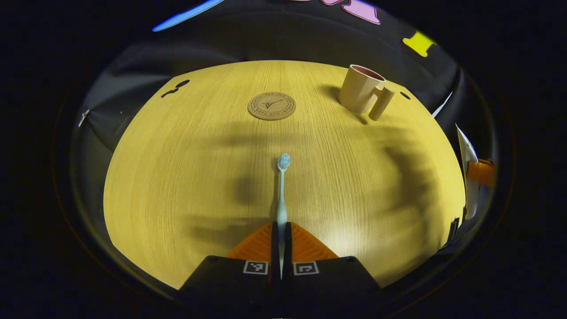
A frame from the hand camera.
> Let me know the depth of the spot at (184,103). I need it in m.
Around 0.25 meters.
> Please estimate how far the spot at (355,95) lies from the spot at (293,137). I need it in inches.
Around 6 inches.
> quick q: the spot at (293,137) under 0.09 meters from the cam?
No.
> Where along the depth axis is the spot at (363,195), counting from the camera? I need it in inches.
Around 7 inches.
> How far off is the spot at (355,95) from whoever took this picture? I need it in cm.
Around 21 centimeters.
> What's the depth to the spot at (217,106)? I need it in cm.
Around 24 centimeters.
